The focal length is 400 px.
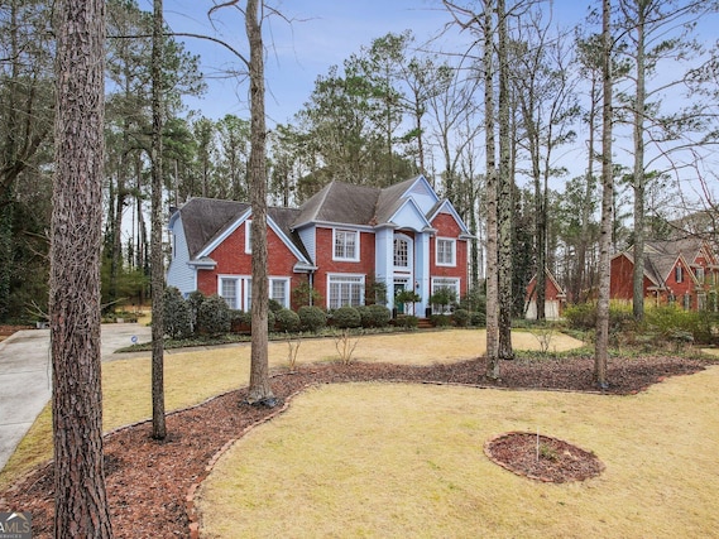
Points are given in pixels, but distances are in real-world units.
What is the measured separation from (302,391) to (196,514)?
12.6 ft

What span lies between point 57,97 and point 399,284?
19353 mm

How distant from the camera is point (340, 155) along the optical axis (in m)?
28.4

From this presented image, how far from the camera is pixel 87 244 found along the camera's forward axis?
7.99ft

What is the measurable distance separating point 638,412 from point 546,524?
4104 millimetres

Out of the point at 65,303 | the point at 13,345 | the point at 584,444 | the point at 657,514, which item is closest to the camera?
the point at 65,303

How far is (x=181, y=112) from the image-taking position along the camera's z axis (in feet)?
88.4

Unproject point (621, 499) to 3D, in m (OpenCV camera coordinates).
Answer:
(2.39, 2.11, 3.68)

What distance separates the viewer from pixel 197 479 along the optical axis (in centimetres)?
394

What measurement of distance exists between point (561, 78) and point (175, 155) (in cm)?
2338

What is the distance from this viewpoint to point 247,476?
4.00 meters

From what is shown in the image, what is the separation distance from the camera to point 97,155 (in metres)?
2.51

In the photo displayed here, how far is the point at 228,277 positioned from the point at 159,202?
12327 millimetres

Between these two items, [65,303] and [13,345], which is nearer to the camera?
[65,303]

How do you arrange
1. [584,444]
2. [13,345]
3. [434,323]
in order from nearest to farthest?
[584,444] → [13,345] → [434,323]

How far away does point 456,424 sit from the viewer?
5516 millimetres

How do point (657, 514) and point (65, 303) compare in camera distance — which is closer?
point (65, 303)

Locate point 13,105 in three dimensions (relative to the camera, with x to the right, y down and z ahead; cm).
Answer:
(-1140, -541, 1300)

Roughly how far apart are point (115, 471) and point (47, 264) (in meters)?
19.8

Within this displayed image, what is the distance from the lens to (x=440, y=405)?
20.9 feet

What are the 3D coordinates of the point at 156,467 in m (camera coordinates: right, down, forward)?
(-2.16, 2.11, 4.22)

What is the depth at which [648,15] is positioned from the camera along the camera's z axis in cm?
1447
